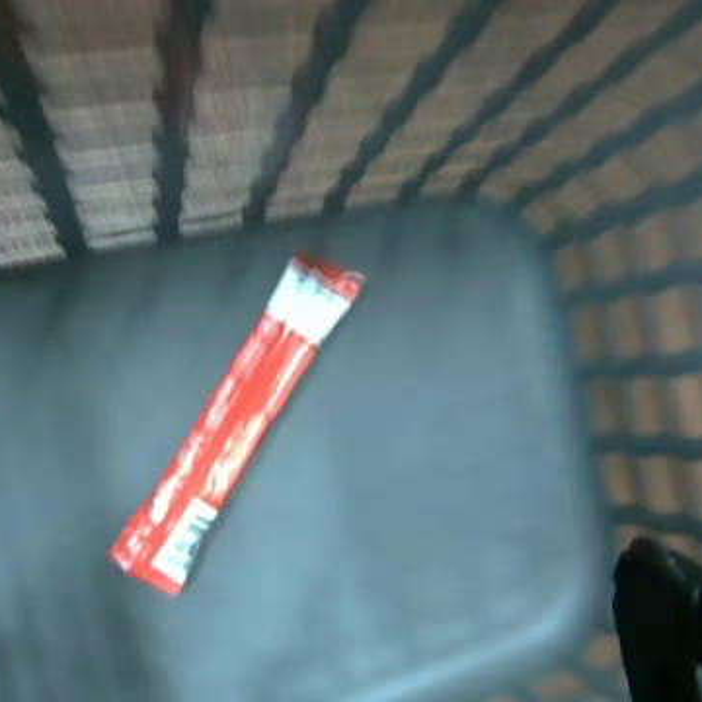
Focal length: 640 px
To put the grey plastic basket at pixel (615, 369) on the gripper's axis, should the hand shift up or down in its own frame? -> Go down.
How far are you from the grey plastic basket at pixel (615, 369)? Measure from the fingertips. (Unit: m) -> 0.254 m, roughly.
